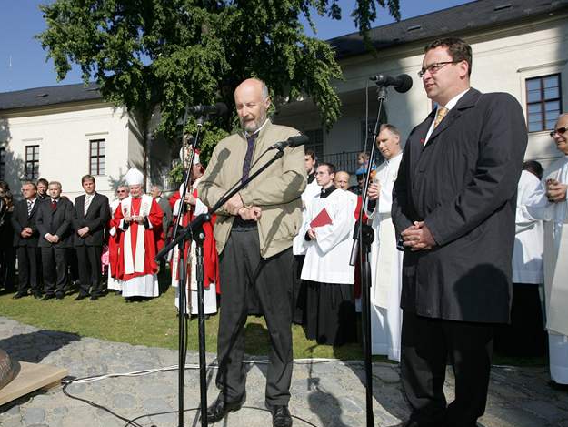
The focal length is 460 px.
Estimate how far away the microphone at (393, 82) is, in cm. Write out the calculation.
Edges: (370, 80), (411, 78)
Real span across the line of sight ≈ 23.4 cm
Span in pixels = √((411 - 370)² + (80 - 78)²) = 41 px
Distance = focal length · real span / span in pixels = 460 · 23.4 / 41 = 262.5 cm
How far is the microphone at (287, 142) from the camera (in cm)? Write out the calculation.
Edges: (270, 147), (308, 138)
Real span across the line of sight ≈ 20.9 cm
Span in pixels = √((308 - 270)² + (147 - 138)²) = 39 px
Distance = focal length · real span / span in pixels = 460 · 20.9 / 39 = 246.5 cm
